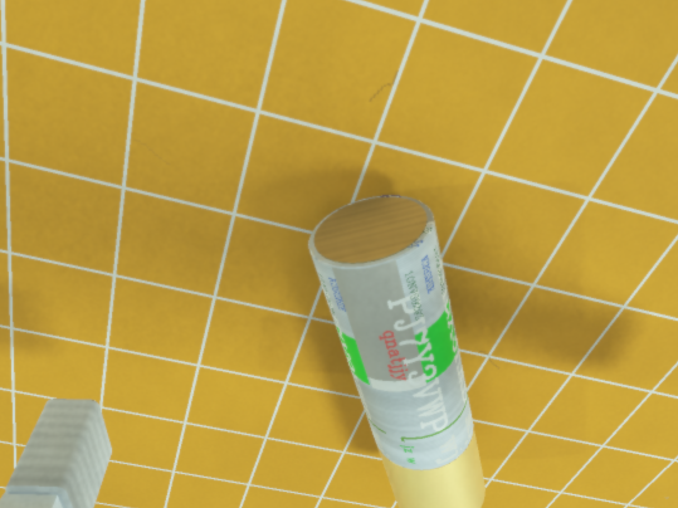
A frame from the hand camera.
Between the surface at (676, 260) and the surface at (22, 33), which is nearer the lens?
the surface at (22, 33)
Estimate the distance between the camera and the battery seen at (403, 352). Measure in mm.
about 83 millimeters
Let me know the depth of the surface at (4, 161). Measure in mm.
about 82 millimeters
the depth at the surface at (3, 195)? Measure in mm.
about 85 millimeters
